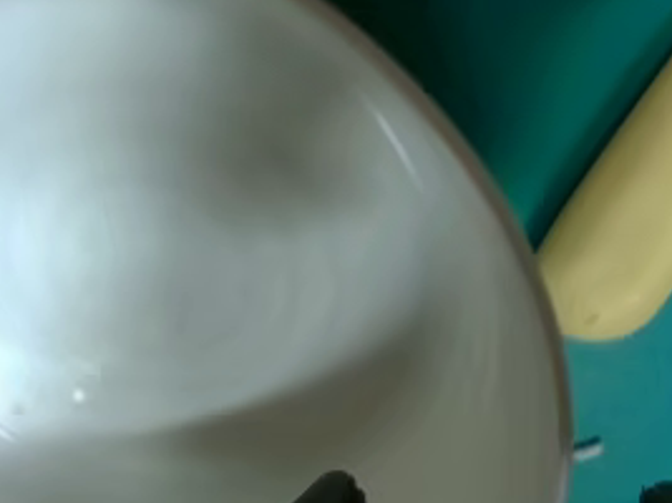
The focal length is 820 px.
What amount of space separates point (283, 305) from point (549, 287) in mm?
42

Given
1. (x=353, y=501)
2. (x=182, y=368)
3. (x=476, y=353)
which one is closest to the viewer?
(x=353, y=501)

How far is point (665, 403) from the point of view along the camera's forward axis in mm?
138

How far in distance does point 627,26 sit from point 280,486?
90 mm

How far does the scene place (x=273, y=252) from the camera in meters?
0.13

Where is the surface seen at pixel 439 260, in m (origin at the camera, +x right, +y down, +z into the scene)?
(0.016, 0.001, 0.122)

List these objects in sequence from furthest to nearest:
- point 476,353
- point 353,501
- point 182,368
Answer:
1. point 182,368
2. point 476,353
3. point 353,501

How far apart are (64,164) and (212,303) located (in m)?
0.03

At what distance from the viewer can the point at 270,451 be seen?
5.49 inches

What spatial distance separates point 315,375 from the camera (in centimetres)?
13.7

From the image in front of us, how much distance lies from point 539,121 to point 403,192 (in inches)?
0.90

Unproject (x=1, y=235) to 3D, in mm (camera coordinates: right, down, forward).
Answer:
(-48, -3, 134)

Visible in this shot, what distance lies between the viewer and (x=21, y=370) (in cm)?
14.0

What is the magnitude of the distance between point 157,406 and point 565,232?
0.235 feet

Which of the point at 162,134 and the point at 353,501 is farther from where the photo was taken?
the point at 162,134

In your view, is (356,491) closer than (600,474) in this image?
Yes

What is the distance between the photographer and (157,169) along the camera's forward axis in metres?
0.13

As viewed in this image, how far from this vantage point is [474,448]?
0.378ft

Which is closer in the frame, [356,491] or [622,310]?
[356,491]

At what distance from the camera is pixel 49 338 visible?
139 millimetres

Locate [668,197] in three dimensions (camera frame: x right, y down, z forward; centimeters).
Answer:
(4.8, -0.8, 11.1)

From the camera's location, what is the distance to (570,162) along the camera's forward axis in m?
0.12

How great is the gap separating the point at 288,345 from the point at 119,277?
0.091ft
